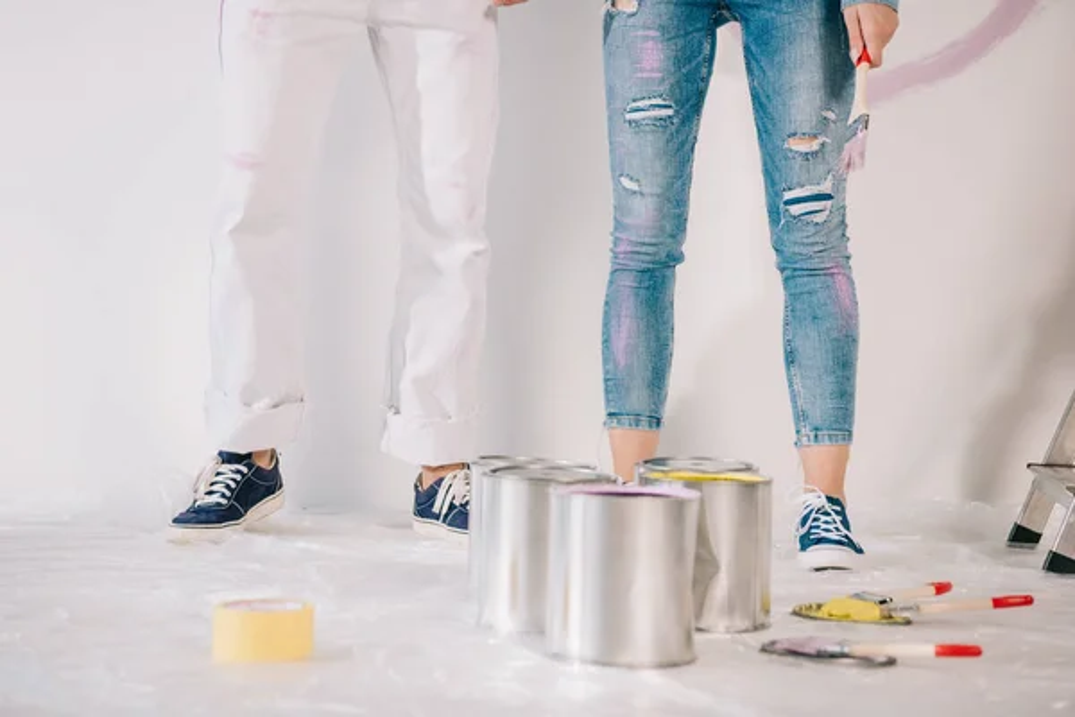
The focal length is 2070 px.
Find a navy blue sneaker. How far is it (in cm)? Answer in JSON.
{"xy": [232, 495], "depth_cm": 349.8}
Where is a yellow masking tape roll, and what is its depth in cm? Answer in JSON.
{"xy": [262, 631], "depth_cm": 237.6}
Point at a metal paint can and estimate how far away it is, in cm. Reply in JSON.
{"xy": [622, 576], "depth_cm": 236.6}
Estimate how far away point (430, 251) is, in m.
3.647
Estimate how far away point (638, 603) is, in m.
2.372
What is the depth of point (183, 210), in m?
4.092
